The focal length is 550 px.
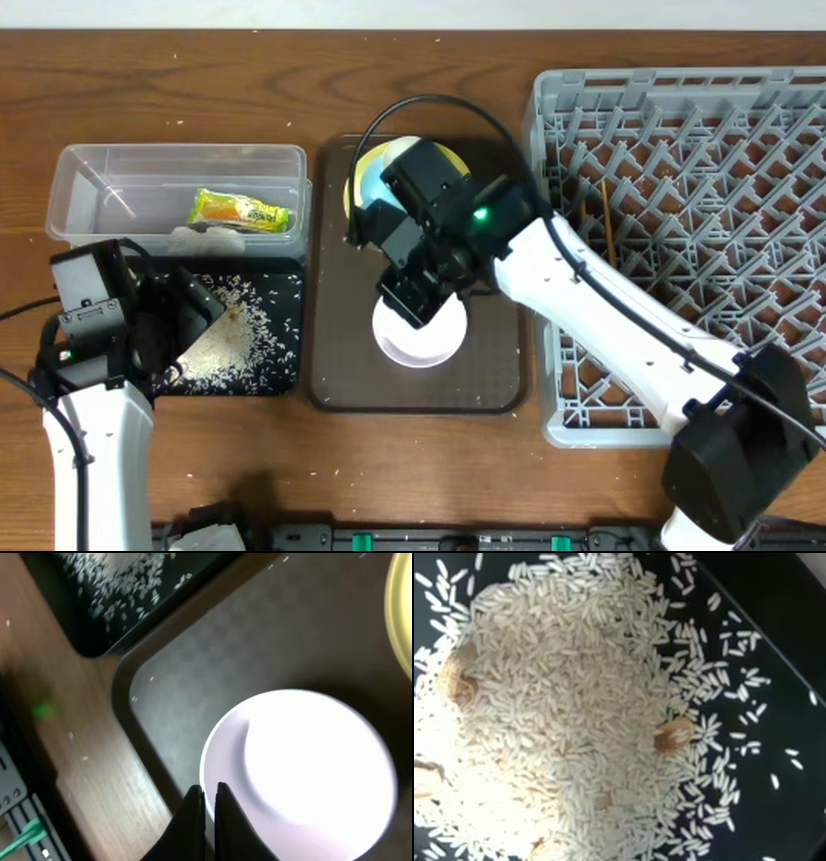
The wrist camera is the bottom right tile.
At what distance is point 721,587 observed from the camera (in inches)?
8.73

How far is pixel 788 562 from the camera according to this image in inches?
7.56

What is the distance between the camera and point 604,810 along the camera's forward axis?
0.698 feet

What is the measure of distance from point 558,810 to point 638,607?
83 millimetres

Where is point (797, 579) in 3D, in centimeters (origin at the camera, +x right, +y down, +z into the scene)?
(6.2, -4.5, 19.5)

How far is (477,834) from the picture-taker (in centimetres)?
20.2

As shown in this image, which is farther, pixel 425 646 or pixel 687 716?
pixel 687 716

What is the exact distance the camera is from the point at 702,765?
0.737 ft

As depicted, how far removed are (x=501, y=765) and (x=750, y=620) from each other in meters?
0.115

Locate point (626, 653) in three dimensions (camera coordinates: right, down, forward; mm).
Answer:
(2, -20, 212)

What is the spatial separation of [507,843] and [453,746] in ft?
0.137

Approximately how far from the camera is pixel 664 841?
8.77 inches

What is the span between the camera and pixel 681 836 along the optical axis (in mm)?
225

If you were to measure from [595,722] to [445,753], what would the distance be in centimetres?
5.6

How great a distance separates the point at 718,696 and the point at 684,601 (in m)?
0.041

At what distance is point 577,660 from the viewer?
0.206 meters

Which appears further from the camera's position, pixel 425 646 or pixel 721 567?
pixel 721 567

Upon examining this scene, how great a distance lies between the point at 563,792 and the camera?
0.207 meters

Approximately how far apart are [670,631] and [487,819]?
0.328 ft

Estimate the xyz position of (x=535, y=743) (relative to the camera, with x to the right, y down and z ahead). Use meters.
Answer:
(-0.031, 0.013, 0.202)
